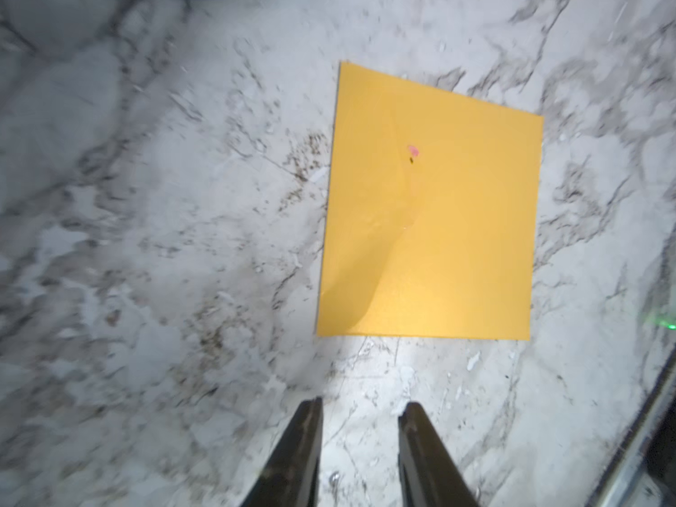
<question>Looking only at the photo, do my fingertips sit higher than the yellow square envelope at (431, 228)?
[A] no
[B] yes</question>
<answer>A</answer>
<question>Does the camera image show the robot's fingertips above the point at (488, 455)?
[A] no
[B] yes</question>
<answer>B</answer>
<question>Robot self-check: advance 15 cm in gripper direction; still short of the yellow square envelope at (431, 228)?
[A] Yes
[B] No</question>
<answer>B</answer>
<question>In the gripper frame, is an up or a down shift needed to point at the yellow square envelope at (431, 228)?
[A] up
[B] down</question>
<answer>A</answer>
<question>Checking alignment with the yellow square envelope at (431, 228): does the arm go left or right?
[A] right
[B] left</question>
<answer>A</answer>
